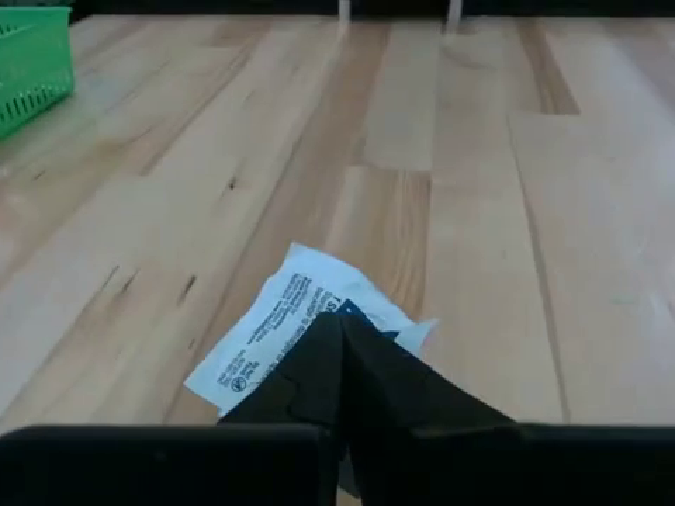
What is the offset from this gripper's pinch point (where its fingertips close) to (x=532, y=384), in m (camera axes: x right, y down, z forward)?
(0.061, 0.022, 0.041)

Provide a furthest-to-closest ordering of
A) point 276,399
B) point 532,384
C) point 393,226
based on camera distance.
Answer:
point 393,226 > point 532,384 > point 276,399

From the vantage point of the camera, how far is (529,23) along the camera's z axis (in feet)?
1.42

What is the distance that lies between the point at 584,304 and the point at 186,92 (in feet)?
0.96

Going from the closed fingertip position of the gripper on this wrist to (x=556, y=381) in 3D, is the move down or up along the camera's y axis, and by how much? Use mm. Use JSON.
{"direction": "down", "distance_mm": 21}

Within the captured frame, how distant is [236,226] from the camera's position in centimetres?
21.2

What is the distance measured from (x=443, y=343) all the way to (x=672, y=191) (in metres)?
0.15

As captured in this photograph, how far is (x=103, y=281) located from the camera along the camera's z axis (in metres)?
0.18

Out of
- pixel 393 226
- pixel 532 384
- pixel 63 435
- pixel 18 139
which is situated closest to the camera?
pixel 63 435

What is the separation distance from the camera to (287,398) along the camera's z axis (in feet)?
0.21

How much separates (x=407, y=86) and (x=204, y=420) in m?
0.28

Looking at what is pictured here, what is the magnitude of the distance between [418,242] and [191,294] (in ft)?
0.33

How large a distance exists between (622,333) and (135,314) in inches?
6.99

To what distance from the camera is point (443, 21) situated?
447 millimetres

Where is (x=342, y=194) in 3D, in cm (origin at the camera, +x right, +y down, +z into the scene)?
(0.2, -2.9, 23.1)

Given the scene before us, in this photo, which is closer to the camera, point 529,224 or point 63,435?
point 63,435

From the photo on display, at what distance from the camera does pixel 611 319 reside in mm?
171

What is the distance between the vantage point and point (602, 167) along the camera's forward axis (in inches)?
9.74

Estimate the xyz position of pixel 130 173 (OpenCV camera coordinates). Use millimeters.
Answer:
(-118, -45, 249)

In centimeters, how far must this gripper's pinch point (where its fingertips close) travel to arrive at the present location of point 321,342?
2.3

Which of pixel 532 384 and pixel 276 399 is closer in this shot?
pixel 276 399

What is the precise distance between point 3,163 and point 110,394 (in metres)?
0.20

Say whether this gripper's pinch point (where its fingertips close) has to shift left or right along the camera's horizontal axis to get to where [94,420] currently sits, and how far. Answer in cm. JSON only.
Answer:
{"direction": "left", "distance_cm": 7.8}

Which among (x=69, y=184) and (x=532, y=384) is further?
(x=69, y=184)

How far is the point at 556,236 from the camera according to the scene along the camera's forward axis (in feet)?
0.67

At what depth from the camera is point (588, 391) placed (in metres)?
0.15

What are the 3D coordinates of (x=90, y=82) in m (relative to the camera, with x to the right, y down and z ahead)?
(-0.202, -0.140, 0.356)
